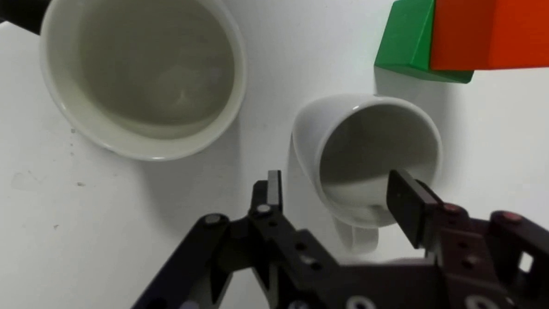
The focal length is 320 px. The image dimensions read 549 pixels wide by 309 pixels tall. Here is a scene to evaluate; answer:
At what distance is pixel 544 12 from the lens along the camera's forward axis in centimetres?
15.9

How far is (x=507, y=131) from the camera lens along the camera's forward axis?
29.2cm

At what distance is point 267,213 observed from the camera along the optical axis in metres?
0.12

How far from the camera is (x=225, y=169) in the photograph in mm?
257

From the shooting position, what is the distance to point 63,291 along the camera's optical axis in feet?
0.86

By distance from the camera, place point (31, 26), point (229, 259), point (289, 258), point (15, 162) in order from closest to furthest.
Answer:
1. point (289, 258)
2. point (229, 259)
3. point (31, 26)
4. point (15, 162)

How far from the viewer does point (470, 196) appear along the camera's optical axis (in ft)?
1.00

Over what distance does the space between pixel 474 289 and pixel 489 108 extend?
0.858 ft

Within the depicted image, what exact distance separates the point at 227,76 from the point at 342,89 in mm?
92

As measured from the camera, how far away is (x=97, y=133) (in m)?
0.15

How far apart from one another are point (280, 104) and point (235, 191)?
81 mm

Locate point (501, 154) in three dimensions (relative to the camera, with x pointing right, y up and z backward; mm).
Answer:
(212, 0, -298)

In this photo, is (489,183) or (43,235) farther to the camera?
(489,183)

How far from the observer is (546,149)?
0.30m

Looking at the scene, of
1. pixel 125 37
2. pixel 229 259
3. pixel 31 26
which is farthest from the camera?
pixel 125 37

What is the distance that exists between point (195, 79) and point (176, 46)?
2.6 cm

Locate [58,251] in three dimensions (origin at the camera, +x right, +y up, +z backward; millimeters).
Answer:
(-172, -77, -252)

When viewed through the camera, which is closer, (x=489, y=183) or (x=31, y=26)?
(x=31, y=26)

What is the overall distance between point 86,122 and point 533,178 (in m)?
0.38

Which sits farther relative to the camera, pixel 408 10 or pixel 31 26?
pixel 408 10

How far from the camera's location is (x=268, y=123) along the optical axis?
25.3 centimetres

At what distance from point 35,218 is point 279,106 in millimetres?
206

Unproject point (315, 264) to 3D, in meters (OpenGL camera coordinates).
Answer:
(0.011, -0.030, -0.087)
